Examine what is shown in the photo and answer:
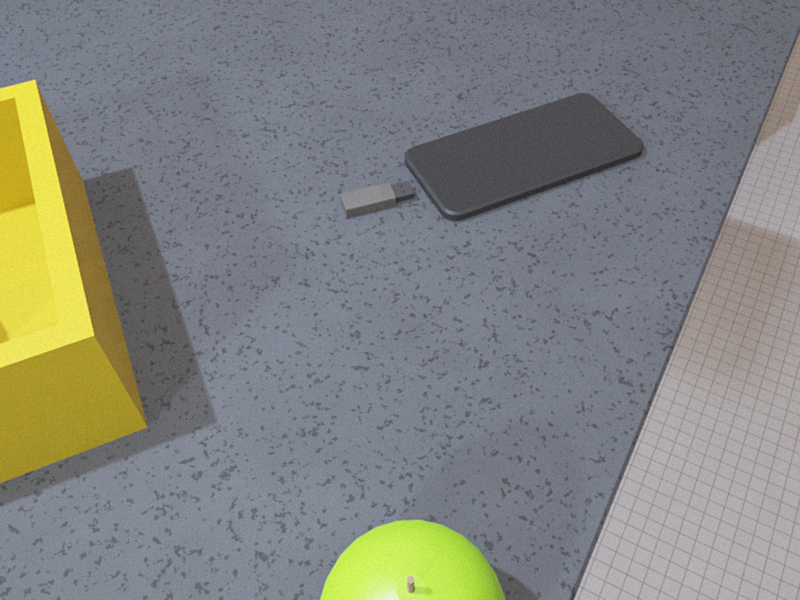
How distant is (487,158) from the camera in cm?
46.6

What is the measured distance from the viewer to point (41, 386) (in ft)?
1.014

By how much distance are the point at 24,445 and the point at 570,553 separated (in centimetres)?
24.6

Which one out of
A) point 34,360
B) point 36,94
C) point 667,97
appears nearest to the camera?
point 34,360

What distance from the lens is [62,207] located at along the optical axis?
350 millimetres

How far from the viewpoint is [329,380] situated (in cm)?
37.3

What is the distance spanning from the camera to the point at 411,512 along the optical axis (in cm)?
32.8

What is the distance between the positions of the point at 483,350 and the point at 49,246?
214 millimetres

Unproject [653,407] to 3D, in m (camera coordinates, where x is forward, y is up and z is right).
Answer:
(1.363, -0.199, 0.469)

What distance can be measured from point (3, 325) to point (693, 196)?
0.405 m

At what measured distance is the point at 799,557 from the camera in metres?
1.181

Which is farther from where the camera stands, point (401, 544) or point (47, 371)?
point (47, 371)

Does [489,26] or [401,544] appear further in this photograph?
[489,26]

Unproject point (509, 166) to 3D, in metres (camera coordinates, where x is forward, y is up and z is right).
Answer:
(0.461, 0.083, 0.068)

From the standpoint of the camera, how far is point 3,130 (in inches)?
16.49

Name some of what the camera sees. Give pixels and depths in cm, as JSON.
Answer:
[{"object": "phone", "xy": [520, 155], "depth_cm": 46.7}]

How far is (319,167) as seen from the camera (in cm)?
47.8

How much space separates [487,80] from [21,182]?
1.043ft
